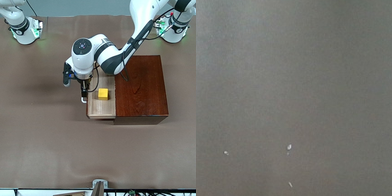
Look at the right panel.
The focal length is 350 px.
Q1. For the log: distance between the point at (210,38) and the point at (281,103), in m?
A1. 0.083 meters

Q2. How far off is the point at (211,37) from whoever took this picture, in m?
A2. 0.304 meters

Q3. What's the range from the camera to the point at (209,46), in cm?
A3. 30.3 centimeters

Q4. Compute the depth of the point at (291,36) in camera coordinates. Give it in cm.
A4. 31.1 centimeters

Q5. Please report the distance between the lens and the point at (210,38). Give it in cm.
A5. 30.3 centimeters

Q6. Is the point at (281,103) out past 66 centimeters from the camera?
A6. nope

